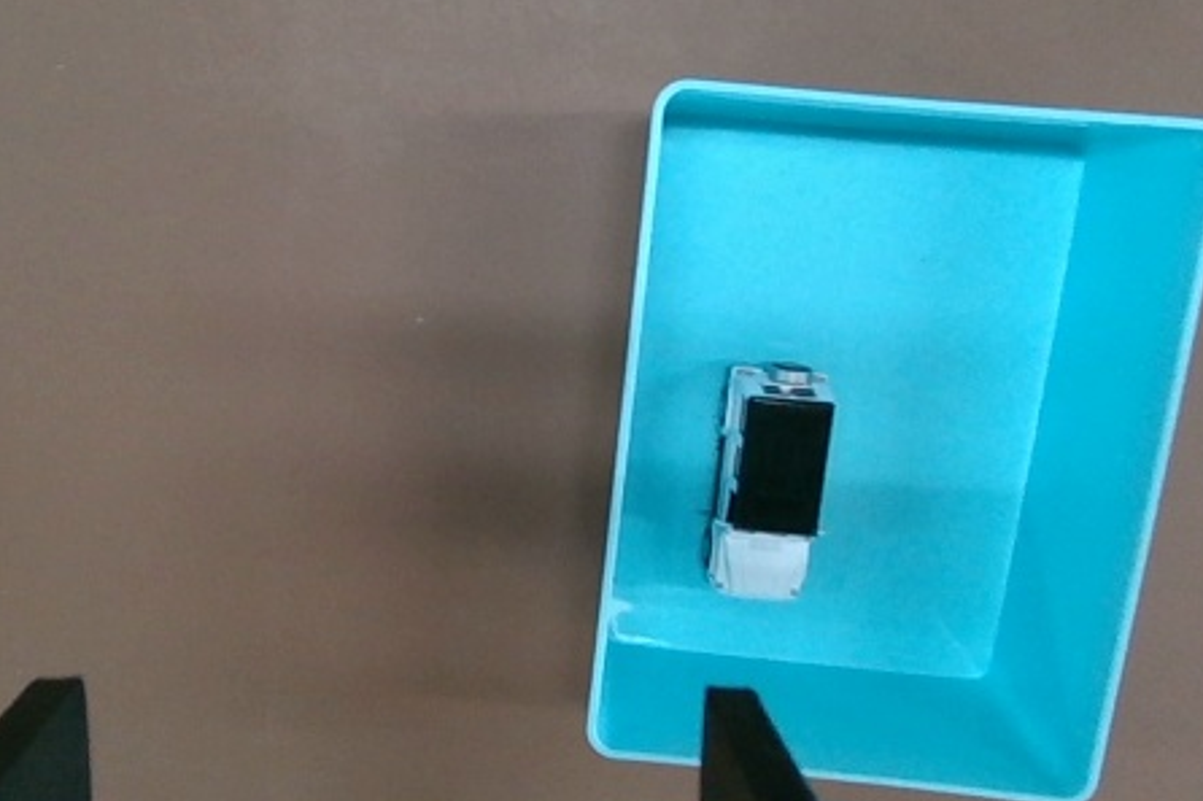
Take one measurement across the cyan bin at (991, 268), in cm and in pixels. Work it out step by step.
Physical size ≈ 25.2 cm
Edge pixels: (623, 408), (1162, 466)
Apparent size = √((1162 - 623)² + (466 - 408)²) = 542 px
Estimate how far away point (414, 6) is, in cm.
54.5
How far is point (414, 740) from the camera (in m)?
0.619
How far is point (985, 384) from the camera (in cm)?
55.6
